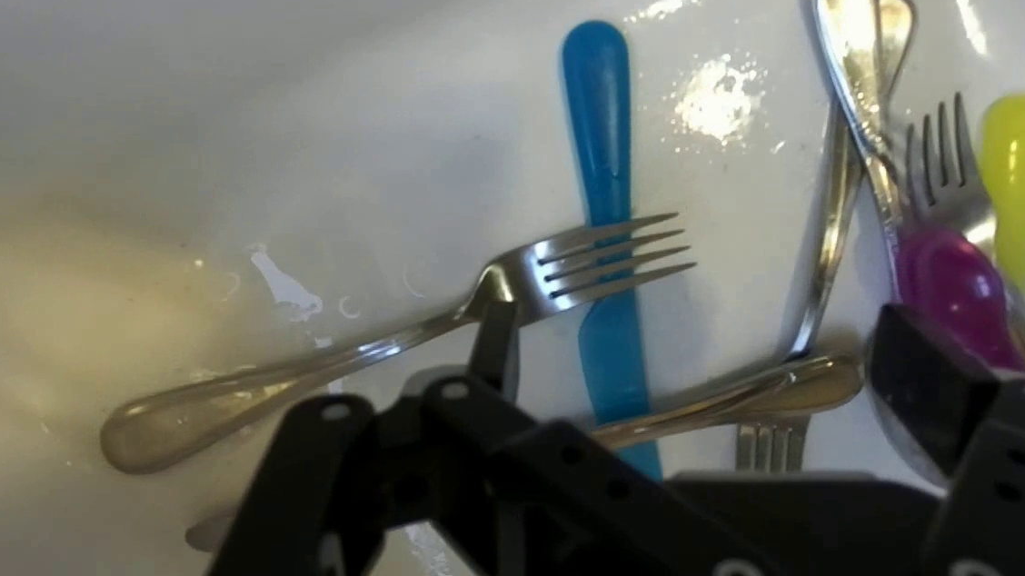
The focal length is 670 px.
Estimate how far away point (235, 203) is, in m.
0.227
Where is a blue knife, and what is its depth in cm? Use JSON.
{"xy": [595, 64], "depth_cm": 22.6}
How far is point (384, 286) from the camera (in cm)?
23.6
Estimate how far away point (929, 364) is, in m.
0.135
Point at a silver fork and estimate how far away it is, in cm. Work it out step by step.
Position in the image: (567, 270)
Endpoints: (101, 449), (676, 230)
Size in pixels = sqrt((676 - 101)^2 + (449 - 230)^2) = 615 px
Physical size ≈ 21.5 cm
Depth = focal length * physical size / size in pixels = 670 * 21.5 / 615 = 23.4 cm
